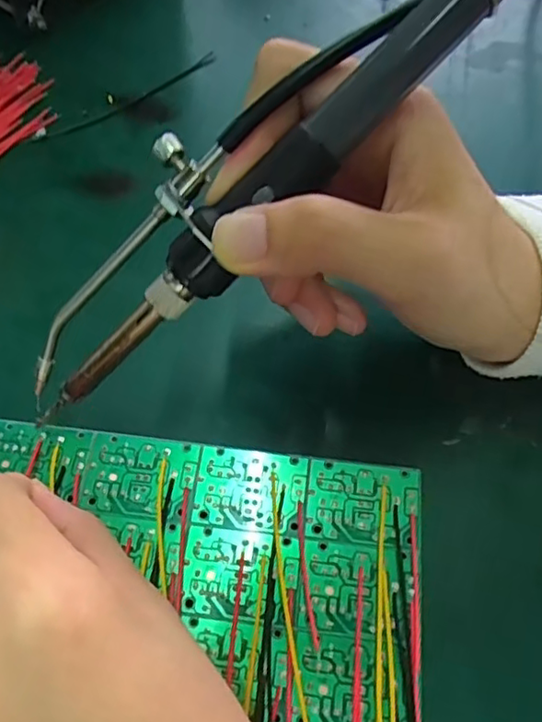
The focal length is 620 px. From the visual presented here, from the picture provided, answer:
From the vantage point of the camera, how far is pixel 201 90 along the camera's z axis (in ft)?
1.005

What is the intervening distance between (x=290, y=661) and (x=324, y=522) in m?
0.040

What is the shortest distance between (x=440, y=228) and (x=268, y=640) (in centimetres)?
12.1

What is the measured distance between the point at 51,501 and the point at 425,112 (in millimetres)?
148

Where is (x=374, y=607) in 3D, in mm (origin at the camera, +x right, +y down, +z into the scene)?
(30, 71, 178)

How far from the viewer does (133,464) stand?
0.645 ft

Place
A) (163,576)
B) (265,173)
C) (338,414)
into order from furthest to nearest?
(338,414) → (163,576) → (265,173)

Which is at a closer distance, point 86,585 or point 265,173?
point 86,585

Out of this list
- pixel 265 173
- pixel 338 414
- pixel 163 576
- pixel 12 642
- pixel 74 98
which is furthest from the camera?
pixel 74 98

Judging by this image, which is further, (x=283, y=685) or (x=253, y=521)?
(x=253, y=521)

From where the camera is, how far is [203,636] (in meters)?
0.174

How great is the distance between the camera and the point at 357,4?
345 mm

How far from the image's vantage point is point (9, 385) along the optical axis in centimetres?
22.7

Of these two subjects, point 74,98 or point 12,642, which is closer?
point 12,642

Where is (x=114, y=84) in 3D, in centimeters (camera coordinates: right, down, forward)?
(-7.6, -13.5, 30.4)

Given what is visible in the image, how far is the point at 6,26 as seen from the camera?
0.319 metres

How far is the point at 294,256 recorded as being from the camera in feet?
0.495

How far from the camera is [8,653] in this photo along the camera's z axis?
0.357 feet

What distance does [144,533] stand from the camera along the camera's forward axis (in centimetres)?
18.6

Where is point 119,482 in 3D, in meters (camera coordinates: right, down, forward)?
(-0.048, 0.038, 0.194)

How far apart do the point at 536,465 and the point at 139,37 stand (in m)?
0.282

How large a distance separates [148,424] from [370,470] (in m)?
0.088

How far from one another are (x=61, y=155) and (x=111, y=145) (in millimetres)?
23
